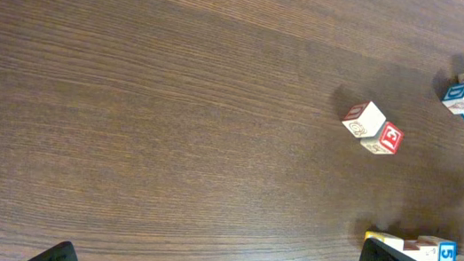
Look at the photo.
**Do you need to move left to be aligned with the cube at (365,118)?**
Nope

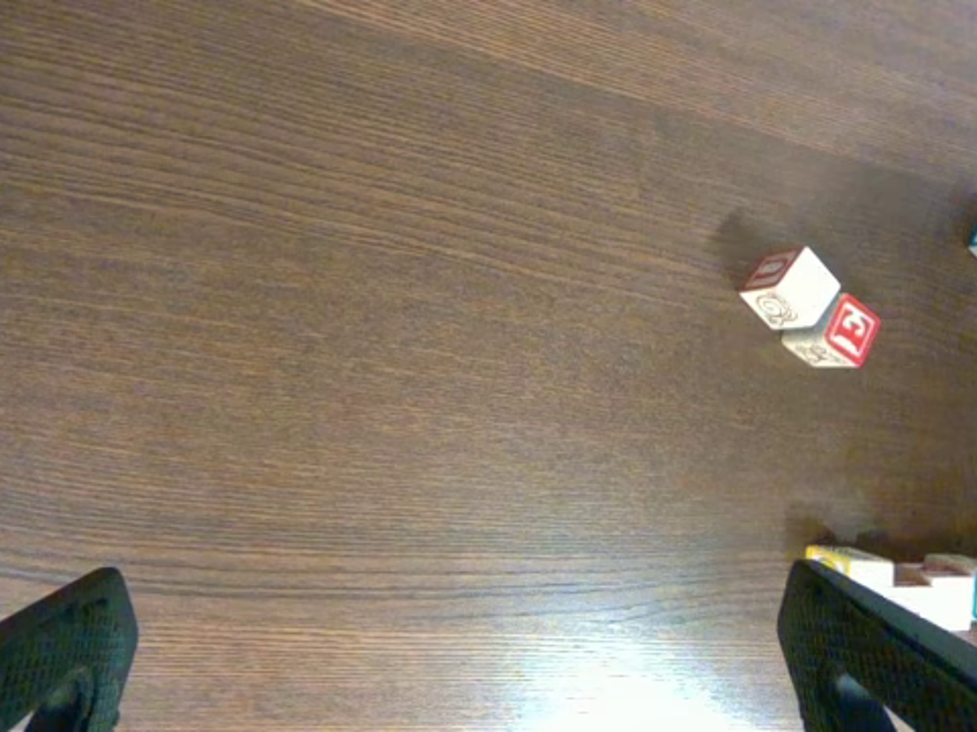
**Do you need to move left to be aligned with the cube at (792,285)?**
Nope

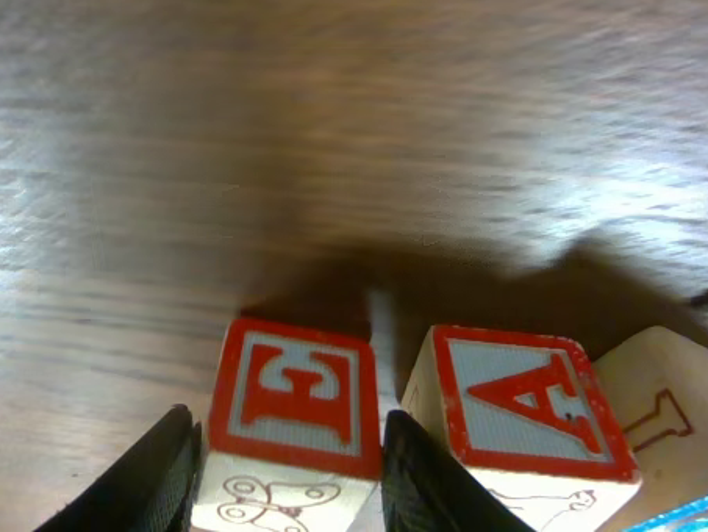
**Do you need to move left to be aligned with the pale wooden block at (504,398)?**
Nope

